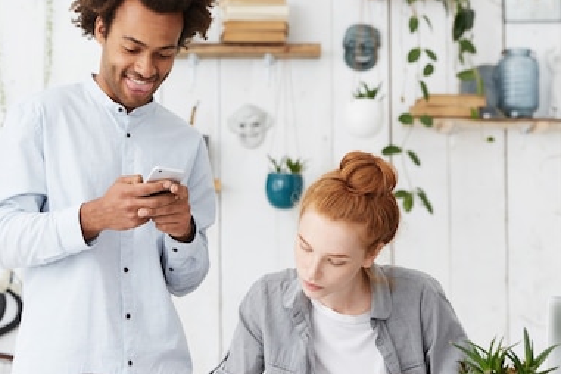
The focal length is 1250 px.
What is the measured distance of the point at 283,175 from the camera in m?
3.99

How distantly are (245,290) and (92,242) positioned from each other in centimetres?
169

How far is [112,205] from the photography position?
230 cm

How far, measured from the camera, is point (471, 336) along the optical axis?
4094 mm

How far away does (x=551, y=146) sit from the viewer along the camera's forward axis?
412 cm

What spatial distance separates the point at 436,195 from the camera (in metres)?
4.09

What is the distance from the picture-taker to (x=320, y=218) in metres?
2.29

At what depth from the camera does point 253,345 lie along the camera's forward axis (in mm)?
2443

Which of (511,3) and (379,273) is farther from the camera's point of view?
(511,3)

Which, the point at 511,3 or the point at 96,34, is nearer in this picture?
the point at 96,34

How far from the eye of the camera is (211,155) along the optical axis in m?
4.07

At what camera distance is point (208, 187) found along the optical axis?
2.77 metres

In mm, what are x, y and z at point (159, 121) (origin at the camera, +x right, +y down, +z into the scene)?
(-256, -139, 2663)

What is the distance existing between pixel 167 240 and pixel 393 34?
1.77 meters

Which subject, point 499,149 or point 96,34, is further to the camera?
point 499,149

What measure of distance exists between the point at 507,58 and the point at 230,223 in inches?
41.0

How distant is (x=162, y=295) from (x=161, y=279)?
0.11 ft

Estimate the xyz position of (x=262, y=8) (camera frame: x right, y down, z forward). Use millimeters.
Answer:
(-56, -565, 3953)

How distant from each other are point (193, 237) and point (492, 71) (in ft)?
6.01

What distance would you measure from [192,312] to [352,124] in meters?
0.79

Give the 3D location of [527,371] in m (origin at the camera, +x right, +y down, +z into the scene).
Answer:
(0.33, 0.25, 1.66)
